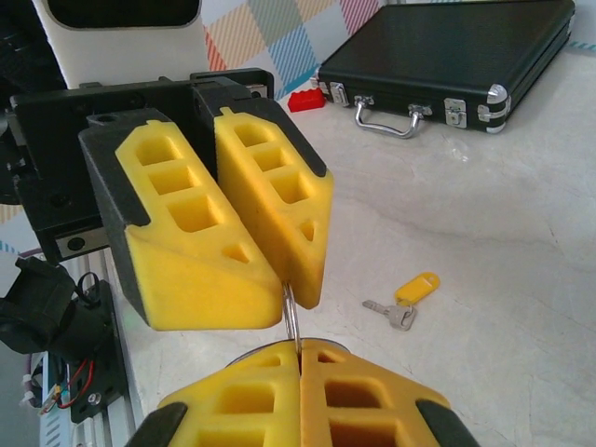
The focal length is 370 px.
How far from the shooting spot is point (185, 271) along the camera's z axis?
83 millimetres

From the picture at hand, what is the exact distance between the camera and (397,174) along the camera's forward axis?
474 millimetres

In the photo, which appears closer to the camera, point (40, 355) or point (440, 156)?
point (440, 156)

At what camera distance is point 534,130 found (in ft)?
1.429

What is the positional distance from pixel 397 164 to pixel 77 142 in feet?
1.393

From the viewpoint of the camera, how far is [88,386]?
427 millimetres

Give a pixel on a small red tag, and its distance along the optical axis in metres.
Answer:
(305, 98), 0.636 metres

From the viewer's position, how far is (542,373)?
0.285 metres

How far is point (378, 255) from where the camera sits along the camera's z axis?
0.409m

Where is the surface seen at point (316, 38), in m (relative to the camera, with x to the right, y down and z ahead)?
(0.046, -0.380, 0.743)

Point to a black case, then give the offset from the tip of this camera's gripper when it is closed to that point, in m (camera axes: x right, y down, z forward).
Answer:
(447,47), offset (0.207, -0.276, 0.399)

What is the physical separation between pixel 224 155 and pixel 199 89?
28 mm

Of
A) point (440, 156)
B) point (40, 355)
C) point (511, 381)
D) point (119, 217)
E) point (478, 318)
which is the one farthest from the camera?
point (40, 355)

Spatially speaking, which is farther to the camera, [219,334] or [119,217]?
[219,334]

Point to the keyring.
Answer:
(291,317)

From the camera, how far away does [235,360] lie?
0.392 m

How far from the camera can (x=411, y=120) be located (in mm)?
524

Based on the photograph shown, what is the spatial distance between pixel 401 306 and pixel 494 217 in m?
0.140

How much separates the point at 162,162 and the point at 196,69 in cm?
7.2

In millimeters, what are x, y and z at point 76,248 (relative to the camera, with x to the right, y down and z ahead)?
(-83, 9, 139)
